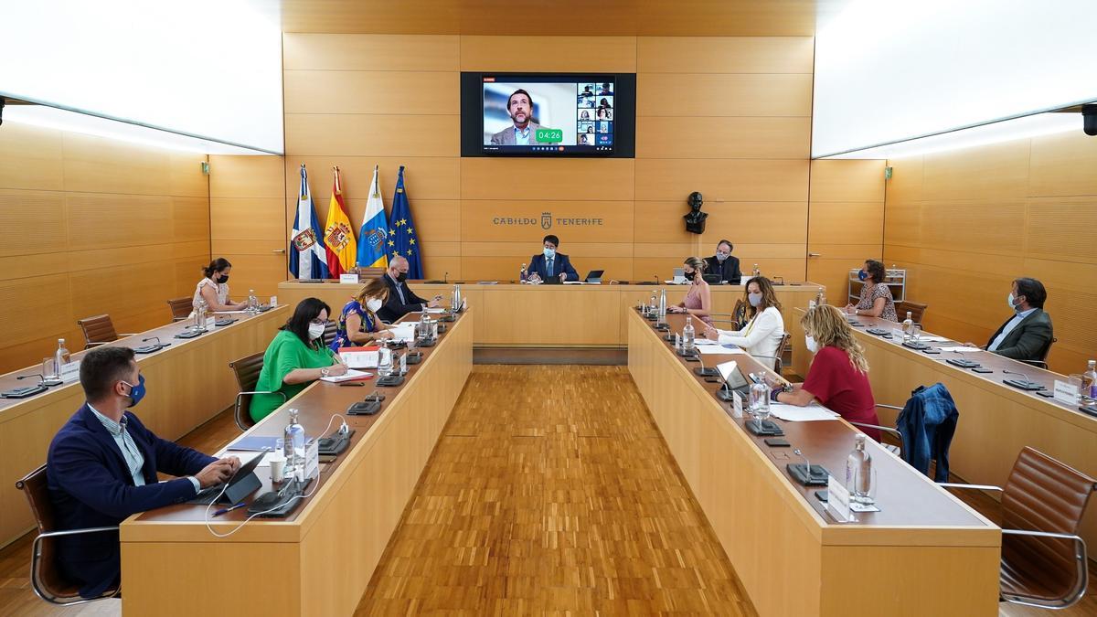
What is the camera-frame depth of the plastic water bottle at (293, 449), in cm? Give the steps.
Edges: (296, 409), (296, 480)
Actual size parallel to the image plane ~ 27.5 cm
Size in the image = 480 - 409 = 71 px
Focal length ~ 780 px
Distance from the camera = focal length * actual size / size in the image = 780 * 27.5 / 71 = 302.1 cm
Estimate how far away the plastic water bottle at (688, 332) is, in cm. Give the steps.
Edges: (688, 315), (688, 350)
Actual size parallel to the image plane ~ 26.6 cm
Size in the image = 350 - 315 = 35 px
Distance from the camera = focal length * actual size / size in the image = 780 * 26.6 / 35 = 592.8 cm
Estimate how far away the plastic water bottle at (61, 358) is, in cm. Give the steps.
Edges: (60, 338), (62, 378)
Actual size parallel to the image plane ~ 25.8 cm
Size in the image = sqrt((62 - 60)**2 + (378 - 338)**2) = 40 px
Distance from the camera = focal length * actual size / size in the image = 780 * 25.8 / 40 = 503.1 cm
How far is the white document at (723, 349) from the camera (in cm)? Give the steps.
Edges: (697, 348), (741, 349)
Actual size parallel to the image plane ~ 34.5 cm
Size in the image = sqrt((741 - 697)**2 + (349 - 348)**2) = 44 px
Distance from the camera = focal length * actual size / size in the image = 780 * 34.5 / 44 = 611.6 cm
